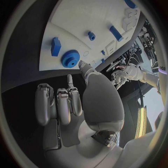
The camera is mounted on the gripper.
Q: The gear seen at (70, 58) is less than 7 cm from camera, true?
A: No.
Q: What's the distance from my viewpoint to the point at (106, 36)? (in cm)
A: 11.1 cm.
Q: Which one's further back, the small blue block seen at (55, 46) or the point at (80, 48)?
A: The point at (80, 48).
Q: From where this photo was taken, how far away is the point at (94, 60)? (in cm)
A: 25.2 cm.
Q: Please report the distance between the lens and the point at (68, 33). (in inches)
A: 2.9 in.
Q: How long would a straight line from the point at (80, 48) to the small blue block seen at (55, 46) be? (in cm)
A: 8.6 cm.
